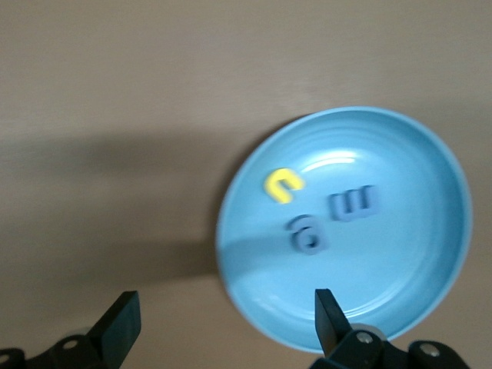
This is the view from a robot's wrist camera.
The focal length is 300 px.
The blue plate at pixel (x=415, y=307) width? about 198 mm
